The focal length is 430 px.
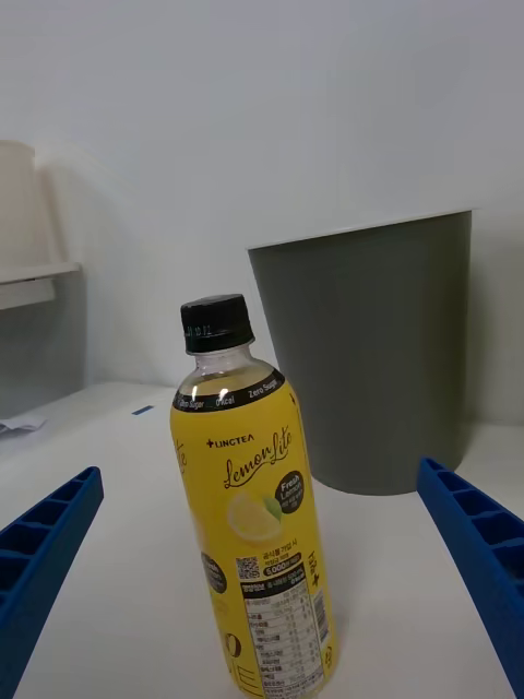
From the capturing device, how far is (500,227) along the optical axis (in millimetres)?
406

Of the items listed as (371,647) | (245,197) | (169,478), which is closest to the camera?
(371,647)

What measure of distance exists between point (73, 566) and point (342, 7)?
1.909ft

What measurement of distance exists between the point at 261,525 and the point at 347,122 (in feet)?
1.413

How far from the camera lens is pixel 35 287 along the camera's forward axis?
90.3 cm

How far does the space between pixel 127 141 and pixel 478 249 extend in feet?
1.871

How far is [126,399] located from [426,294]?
64.1 cm

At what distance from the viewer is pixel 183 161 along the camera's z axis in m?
0.630

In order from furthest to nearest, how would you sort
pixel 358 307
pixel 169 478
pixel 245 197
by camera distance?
pixel 245 197 > pixel 169 478 > pixel 358 307

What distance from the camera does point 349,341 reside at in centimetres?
33.3

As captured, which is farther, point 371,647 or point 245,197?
point 245,197

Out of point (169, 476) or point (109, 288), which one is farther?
point (109, 288)

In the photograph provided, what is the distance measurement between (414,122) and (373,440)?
12.26 inches

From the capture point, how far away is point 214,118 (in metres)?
0.569

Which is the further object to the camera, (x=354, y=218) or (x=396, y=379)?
(x=354, y=218)

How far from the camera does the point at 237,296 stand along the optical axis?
193mm

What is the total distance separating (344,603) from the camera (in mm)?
273

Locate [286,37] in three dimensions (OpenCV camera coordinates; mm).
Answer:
(29, -346, 469)

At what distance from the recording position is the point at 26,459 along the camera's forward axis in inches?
23.98

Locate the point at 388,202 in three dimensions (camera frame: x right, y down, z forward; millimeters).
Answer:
(138, -160, 461)

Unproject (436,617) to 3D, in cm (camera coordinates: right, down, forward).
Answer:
(10.5, 15.9, 25.2)

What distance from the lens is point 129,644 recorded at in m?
0.273

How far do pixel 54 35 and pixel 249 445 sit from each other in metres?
0.861
